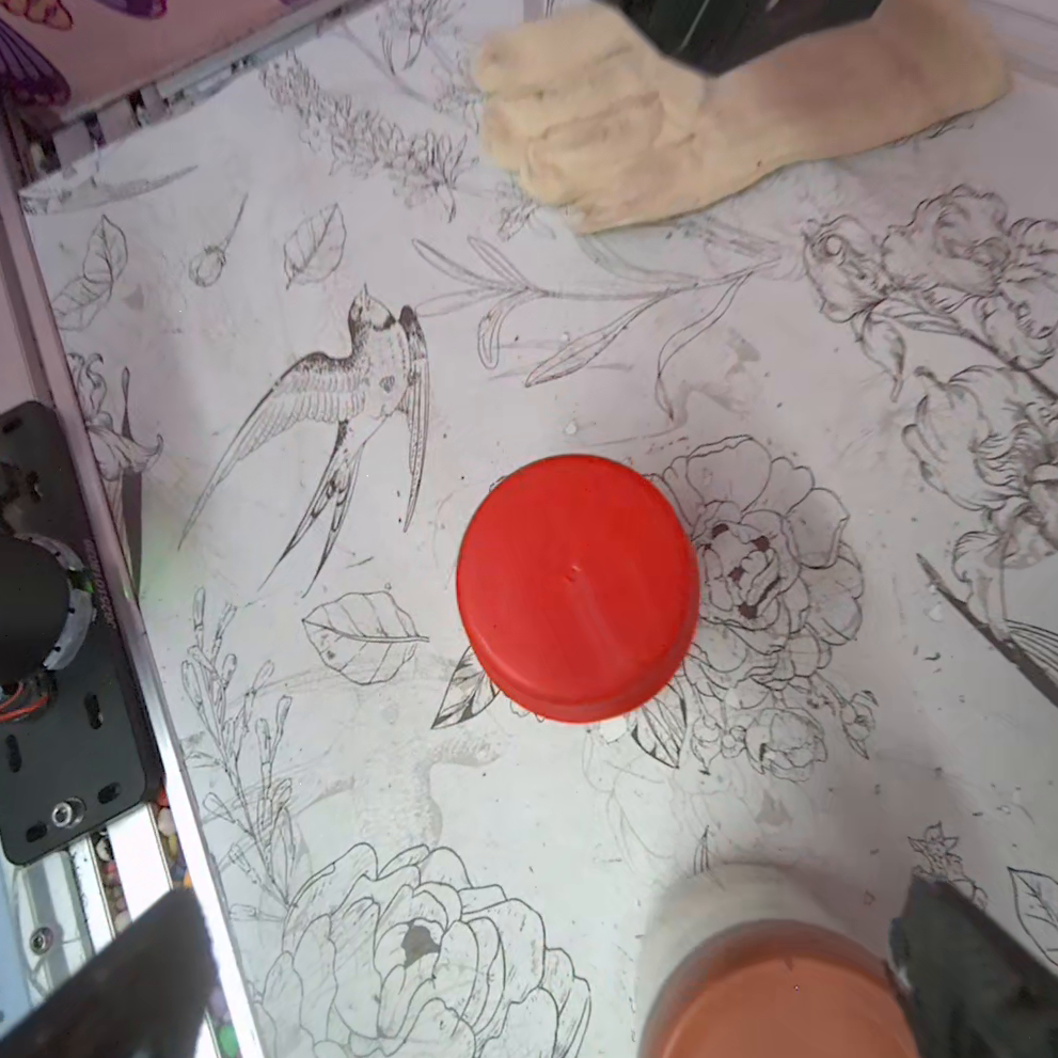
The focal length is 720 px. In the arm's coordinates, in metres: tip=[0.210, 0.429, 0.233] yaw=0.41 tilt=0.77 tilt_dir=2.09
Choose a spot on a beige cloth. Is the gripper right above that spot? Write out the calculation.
Beige cloth: at (631, 139)
Going straight down, the gripper lands at: (612, 816)
Offset right in the picture ~ 0.015 m
Offset up in the picture ~ 0.298 m
Picture right, in the arm's axes = (cos(yaw), sin(yaw)) = (cos(0.41), sin(0.41)) = (0.917, 0.399)
Picture up, in the arm's axes = (-sin(yaw), cos(yaw)) = (-0.399, 0.917)
Move = offset right * picture right + offset up * picture up = 0.015 * (0.917, 0.399) + 0.298 * (-0.399, 0.917) = (-0.105, 0.279) m
New position = tip + move = (0.210, 0.429) + (-0.105, 0.279) = (0.105, 0.708) m
Length of the move = sqrt((-0.105)**2 + 0.279**2) = 0.298 m
Lined up (within 0.02 m)? 0.298 >= 0.02, so no
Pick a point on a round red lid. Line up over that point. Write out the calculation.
Round red lid: at (574, 556)
Going straight down, the gripper lands at: (612, 816)
Offset right in the picture ~ -0.005 m
Offset up in the picture ~ 0.070 m
Picture right, in the arm's axes = (cos(yaw), sin(yaw)) = (cos(0.41), sin(0.41)) = (0.917, 0.399)
Picture up, in the arm's axes = (-sin(yaw), cos(yaw)) = (-0.399, 0.917)
Move = offset right * picture right + offset up * picture up = -0.005 * (0.917, 0.399) + 0.070 * (-0.399, 0.917) = (-0.033, 0.062) m
New position = tip + move = (0.210, 0.429) + (-0.033, 0.062) = (0.177, 0.491) m
Length of the move = sqrt((-0.033)**2 + 0.062**2) = 0.070 m
Lined up before moving (within 0.02 m)? 0.070 >= 0.02, so no
